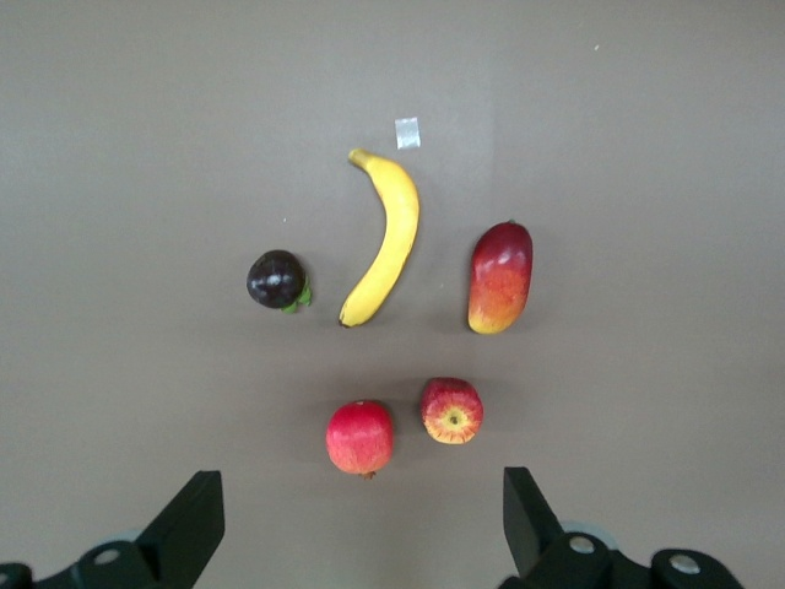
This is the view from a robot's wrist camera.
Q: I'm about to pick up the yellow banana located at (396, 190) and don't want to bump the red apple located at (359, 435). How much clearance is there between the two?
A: 0.084 metres
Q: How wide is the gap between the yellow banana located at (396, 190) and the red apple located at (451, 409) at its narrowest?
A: 0.097 metres
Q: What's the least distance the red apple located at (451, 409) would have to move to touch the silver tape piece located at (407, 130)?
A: 0.251 metres
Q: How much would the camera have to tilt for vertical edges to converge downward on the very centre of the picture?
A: 10°
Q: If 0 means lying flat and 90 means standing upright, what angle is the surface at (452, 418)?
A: 6°
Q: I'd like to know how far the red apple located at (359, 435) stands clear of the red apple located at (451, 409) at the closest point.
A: 0.034 metres
